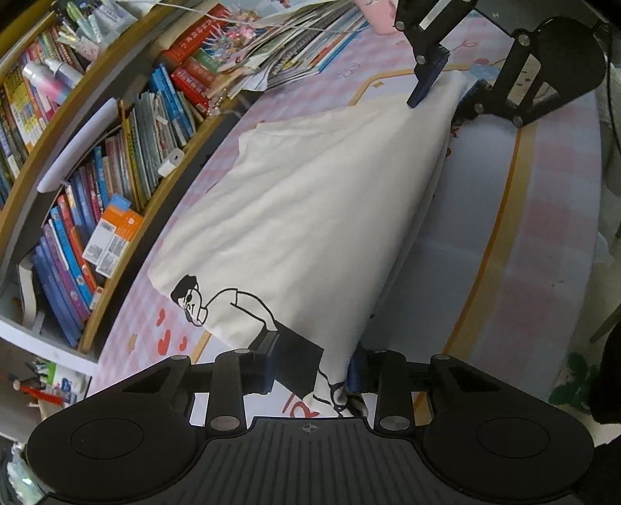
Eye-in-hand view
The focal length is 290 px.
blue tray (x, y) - not visible
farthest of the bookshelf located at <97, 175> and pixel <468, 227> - the bookshelf located at <97, 175>
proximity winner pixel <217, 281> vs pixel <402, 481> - pixel <402, 481>
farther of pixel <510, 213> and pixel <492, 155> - pixel <492, 155>
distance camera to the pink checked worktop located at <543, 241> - 0.117 m
